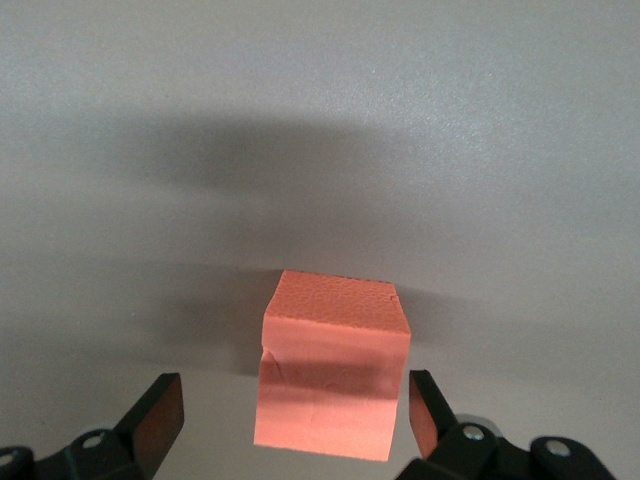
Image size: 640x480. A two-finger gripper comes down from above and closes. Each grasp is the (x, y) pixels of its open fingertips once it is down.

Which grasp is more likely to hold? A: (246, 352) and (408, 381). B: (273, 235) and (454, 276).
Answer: A

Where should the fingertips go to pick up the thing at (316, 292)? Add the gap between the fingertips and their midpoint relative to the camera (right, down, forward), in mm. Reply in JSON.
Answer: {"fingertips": [[247, 344], [412, 364]], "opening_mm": 82, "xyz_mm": [4, 56, 190]}

